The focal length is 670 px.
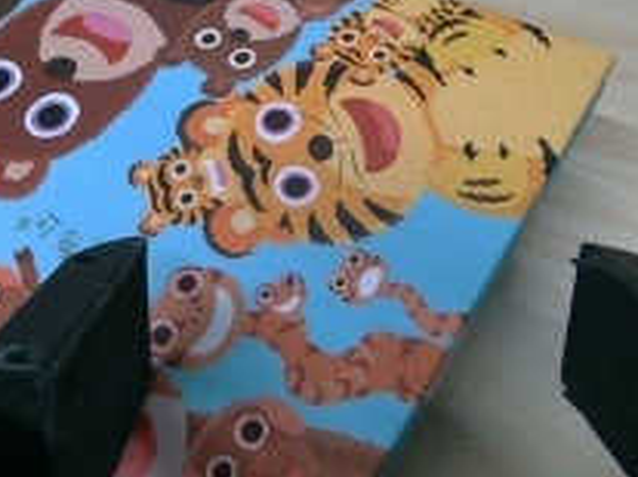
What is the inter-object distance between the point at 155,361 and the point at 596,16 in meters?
0.14

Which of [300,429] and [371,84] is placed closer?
[300,429]

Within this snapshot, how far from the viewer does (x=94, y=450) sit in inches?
2.73

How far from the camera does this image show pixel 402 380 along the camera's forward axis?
0.331 feet

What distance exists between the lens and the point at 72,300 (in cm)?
7.2

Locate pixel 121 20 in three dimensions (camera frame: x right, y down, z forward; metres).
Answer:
(-0.043, -0.048, 0.144)

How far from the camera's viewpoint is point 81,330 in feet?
0.22

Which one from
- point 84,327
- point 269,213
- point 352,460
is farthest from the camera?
point 269,213

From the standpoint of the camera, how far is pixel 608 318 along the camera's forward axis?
0.09m

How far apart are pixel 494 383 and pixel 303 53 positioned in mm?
75

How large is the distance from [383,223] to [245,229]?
0.02 m

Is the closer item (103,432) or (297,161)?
(103,432)

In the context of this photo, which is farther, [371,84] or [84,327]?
[371,84]

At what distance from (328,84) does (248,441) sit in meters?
0.07

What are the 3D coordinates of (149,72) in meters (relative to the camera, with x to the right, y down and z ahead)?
(-0.035, -0.034, 0.135)

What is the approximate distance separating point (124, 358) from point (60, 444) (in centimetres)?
1.8

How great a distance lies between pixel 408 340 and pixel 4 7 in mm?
118

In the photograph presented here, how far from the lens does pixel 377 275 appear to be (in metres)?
0.11

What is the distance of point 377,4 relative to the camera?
14.0 cm

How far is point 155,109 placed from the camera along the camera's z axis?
13.0 centimetres

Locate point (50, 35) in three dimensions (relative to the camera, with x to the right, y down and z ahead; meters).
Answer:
(-0.059, -0.044, 0.143)

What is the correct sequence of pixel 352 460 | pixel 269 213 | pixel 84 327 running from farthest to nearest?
pixel 269 213, pixel 352 460, pixel 84 327

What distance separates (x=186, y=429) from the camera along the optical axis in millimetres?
100
